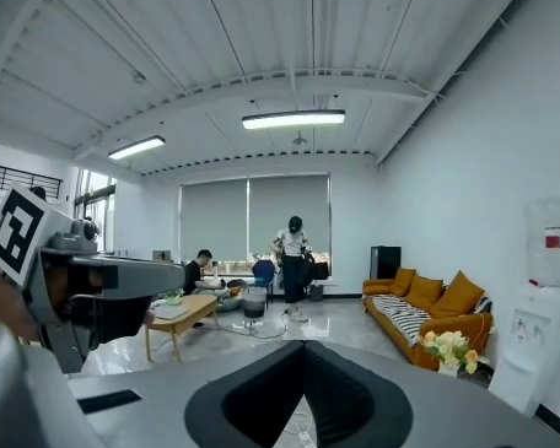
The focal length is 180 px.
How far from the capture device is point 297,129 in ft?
9.470

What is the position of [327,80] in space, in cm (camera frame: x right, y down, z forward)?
(45.1, -154.6, 173.0)

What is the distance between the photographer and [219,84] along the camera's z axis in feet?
6.310

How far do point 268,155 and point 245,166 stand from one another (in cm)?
54.0

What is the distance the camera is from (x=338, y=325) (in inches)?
84.50

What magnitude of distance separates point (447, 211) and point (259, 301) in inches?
105.66

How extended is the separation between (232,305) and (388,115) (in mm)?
3800

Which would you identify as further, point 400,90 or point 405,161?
point 405,161

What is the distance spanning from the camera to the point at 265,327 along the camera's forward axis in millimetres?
2256

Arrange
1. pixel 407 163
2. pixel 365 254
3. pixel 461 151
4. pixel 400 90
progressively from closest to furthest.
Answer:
pixel 461 151, pixel 400 90, pixel 407 163, pixel 365 254

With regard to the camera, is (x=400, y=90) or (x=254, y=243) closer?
(x=400, y=90)

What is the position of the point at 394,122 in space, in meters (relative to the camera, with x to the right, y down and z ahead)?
(1.647, -1.582, 2.346)

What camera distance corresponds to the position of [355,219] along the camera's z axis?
3.507 meters

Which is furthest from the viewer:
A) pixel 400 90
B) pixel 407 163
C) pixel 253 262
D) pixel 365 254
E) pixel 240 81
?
pixel 253 262

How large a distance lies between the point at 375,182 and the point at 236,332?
359.9cm

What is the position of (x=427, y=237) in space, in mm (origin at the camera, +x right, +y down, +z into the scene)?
(1810, 121, 1876)

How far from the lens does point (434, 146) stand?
170.9 centimetres

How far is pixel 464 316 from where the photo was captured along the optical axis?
874mm

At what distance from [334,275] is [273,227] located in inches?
63.52

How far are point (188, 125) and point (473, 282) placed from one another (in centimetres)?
404.5

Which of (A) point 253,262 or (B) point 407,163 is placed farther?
(A) point 253,262

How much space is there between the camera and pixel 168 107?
2.089 m

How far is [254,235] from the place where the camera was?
4017mm
